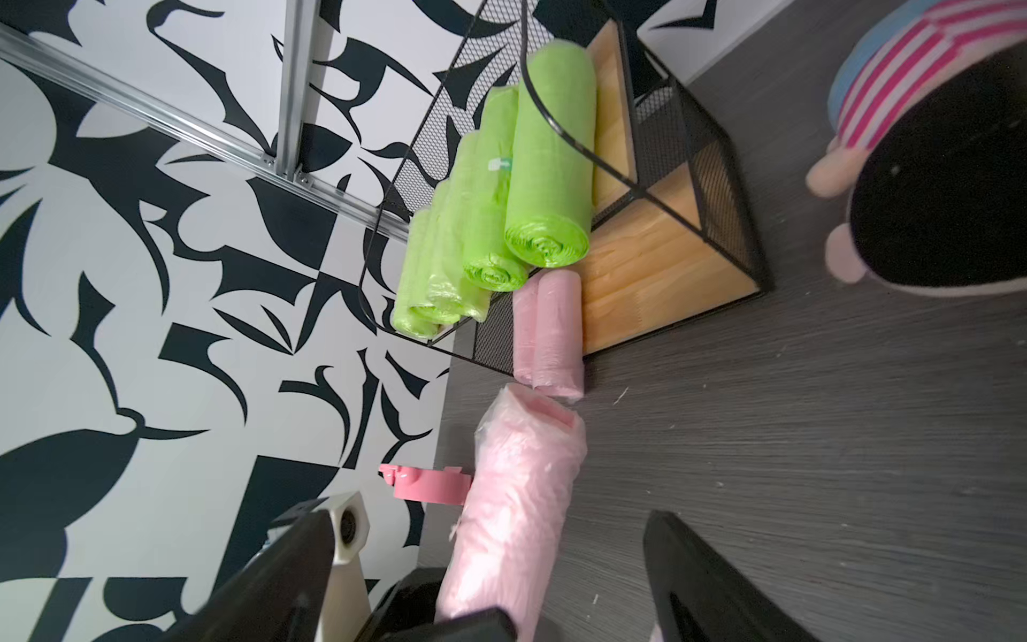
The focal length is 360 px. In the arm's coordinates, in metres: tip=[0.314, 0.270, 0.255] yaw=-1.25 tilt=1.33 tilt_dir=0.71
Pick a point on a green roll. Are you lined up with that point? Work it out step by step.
Green roll: pixel (551, 179)
Spot straight below the gripper: (858, 580)
Error right in the picture: about 0.011 m (as if seen from straight overhead; perspective puts the point's pixel left of the landing spot)
Error up in the picture: about 0.163 m
Picture right, in the arm's axes = (cos(yaw), sin(yaw)) = (cos(-1.25), sin(-1.25)) = (0.315, -0.949)
Picture up, in the arm's axes = (-sin(yaw), cos(yaw)) = (0.949, 0.315)
Move = error right * picture right + error up * picture up = 0.011 * (0.315, -0.949) + 0.163 * (0.949, 0.315) = (0.158, 0.041) m
Target = tip + move = (0.314, 0.270) + (0.158, 0.041) = (0.472, 0.311) m
Distance to move = sqrt(0.158^2 + 0.041^2) = 0.163 m
Lined up (within 0.02 m)? 0.163 >= 0.02, so no
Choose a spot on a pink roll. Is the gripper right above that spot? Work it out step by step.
Pink roll: pixel (529, 435)
Spot straight below the gripper: (858, 580)
Error right in the picture: about -0.053 m
Error up in the picture: about 0.052 m
Picture right, in the arm's axes = (cos(yaw), sin(yaw)) = (cos(-1.25), sin(-1.25)) = (0.315, -0.949)
Picture up, in the arm's axes = (-sin(yaw), cos(yaw)) = (0.949, 0.315)
Move = error right * picture right + error up * picture up = -0.053 * (0.315, -0.949) + 0.052 * (0.949, 0.315) = (0.033, 0.067) m
Target = tip + move = (0.314, 0.270) + (0.033, 0.067) = (0.347, 0.337) m
Distance to move = sqrt(0.033^2 + 0.067^2) = 0.075 m
Lined up (within 0.02 m)? 0.075 >= 0.02, so no
